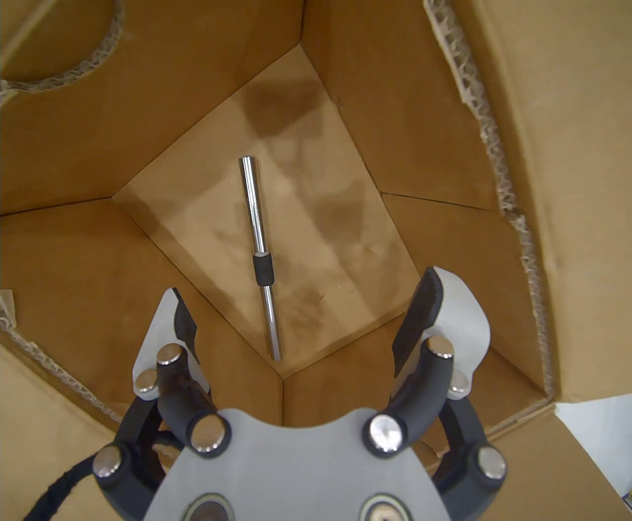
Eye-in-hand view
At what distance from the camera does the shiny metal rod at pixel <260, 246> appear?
It's about 24 cm away.
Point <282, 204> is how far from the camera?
Approximately 24 cm.
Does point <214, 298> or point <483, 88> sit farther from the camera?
I think point <214, 298>.
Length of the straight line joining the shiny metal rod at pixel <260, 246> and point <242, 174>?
I get 7 cm.
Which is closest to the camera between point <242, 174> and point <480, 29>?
Point <480, 29> is in front.
